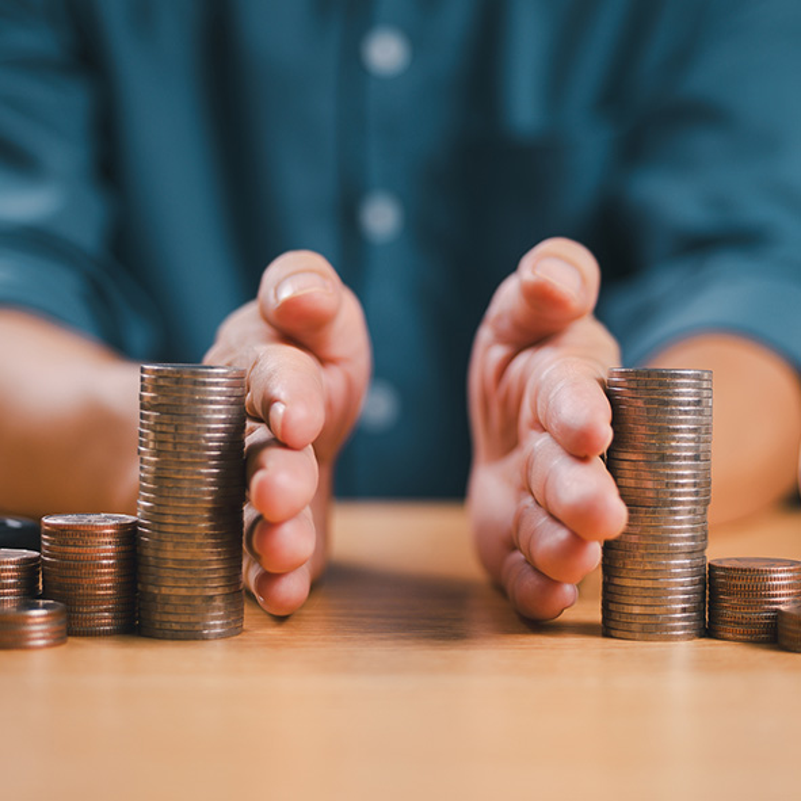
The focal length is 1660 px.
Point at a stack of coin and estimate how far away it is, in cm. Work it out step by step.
Pixel: (190, 500)
Edge pixels: (190, 639), (193, 365)
Size in pixels = √((193 - 190)² + (639 - 365)²) = 274 px
Actual size ≈ 6.3 cm
Distance from the camera = focal length × actual size / size in pixels = 1660 × 6.3 / 274 = 38.2 cm
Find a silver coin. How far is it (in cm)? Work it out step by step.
Pixel: (659, 374)
Edge pixels: (609, 373), (710, 374)
Size in pixels = √((710 - 609)² + (374 - 373)²) = 101 px
Actual size ≈ 2.4 cm
Distance from the camera = focal length × actual size / size in pixels = 1660 × 2.4 / 101 = 39.4 cm
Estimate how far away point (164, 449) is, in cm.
38.3
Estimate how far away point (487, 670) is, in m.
0.362
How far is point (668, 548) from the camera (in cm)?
39.0
